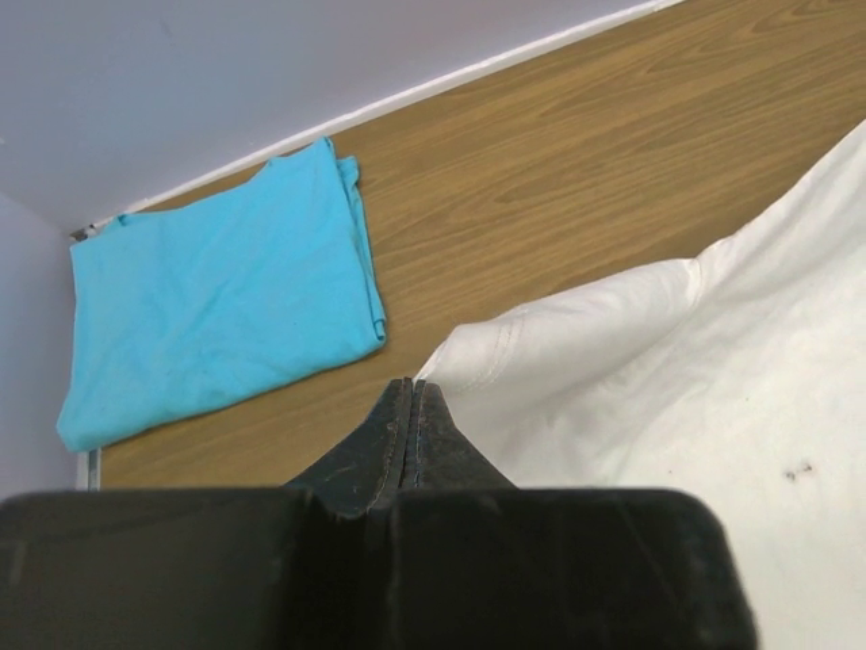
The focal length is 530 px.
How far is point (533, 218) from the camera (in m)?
0.405
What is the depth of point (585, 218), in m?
0.395
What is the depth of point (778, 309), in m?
0.327
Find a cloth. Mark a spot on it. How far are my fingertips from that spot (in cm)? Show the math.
Where the fingertips would meet: pixel (415, 390), depth ≈ 14.9 cm
Cloth: pixel (221, 298), depth ≈ 41.9 cm
Forward = object depth - fingertip depth = 41.9 - 14.9 = 27.0 cm
Right of the fingertips ≈ -16.5 cm
Down from the fingertips ≈ -4.3 cm
Total distance = sqrt(forward^2 + right^2 + down^2) = sqrt(27.0^2 + (-16.5)^2 + (-4.3)^2) = 31.9 cm
